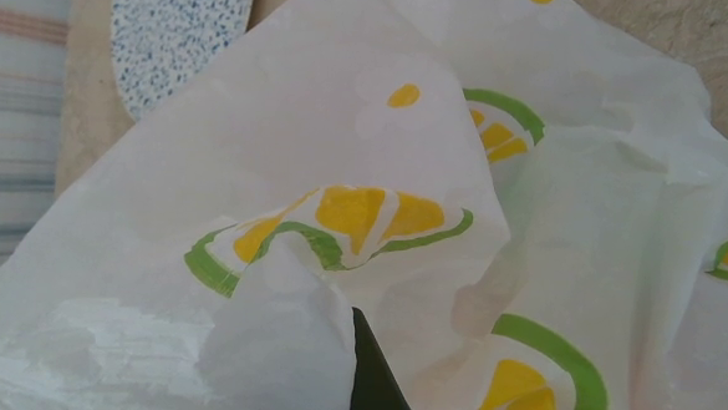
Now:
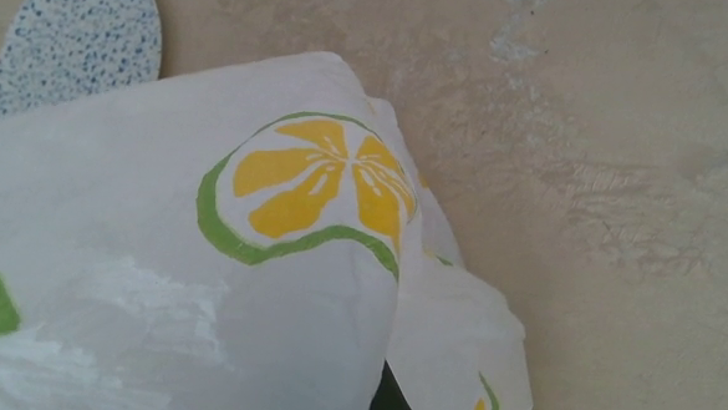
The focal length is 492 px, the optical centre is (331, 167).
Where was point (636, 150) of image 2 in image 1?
out of view
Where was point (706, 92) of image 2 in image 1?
out of view
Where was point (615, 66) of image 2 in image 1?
out of view
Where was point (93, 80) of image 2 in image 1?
[194, 4]
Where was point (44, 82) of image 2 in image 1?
[152, 13]
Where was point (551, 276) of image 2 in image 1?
out of view
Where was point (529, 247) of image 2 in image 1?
out of view
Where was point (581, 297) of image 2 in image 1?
out of view
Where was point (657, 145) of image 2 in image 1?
out of view
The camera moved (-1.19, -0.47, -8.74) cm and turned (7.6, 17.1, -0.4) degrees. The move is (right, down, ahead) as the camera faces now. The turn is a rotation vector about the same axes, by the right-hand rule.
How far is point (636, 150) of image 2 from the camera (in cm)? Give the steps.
Same point in image 1: out of view, so can't triangulate
Depth ≈ 29.0 cm
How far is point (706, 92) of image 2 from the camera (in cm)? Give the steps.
Same point in image 1: out of view, so can't triangulate
Depth ≈ 27.9 cm
